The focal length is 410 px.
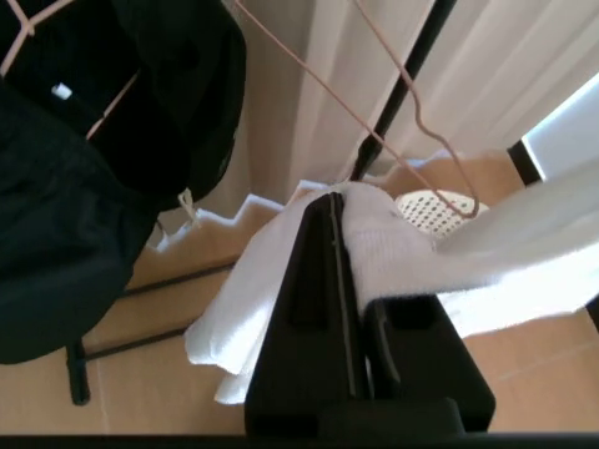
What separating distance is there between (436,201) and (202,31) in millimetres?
938

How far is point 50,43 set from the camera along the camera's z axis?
0.340 m

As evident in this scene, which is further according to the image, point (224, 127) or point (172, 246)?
point (172, 246)

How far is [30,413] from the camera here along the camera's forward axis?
1154 mm

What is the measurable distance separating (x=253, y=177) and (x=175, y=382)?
2.192 feet

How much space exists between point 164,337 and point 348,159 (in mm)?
814

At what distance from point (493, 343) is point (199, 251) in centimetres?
105.2

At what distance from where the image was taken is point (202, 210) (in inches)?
56.47

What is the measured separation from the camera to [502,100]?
126.6 cm

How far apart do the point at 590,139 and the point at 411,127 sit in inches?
24.27

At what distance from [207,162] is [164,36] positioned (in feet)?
0.834

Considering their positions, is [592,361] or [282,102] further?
[592,361]

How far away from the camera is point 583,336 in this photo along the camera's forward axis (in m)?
1.439

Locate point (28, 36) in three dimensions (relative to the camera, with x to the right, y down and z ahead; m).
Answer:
(-0.199, -0.138, 0.306)

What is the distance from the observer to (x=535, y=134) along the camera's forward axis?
1.541 meters

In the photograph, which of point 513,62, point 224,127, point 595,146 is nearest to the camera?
point 224,127

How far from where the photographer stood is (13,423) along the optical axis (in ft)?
3.747

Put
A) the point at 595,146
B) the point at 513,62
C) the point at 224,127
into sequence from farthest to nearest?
the point at 595,146
the point at 513,62
the point at 224,127

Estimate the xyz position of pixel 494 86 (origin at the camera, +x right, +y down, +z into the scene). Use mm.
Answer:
(564, -400, 1166)

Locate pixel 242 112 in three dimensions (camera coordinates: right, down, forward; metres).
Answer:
(-0.138, -0.274, 1.009)

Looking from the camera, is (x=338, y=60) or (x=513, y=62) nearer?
(x=338, y=60)

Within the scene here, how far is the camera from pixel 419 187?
1598 mm

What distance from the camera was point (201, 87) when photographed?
53.5cm
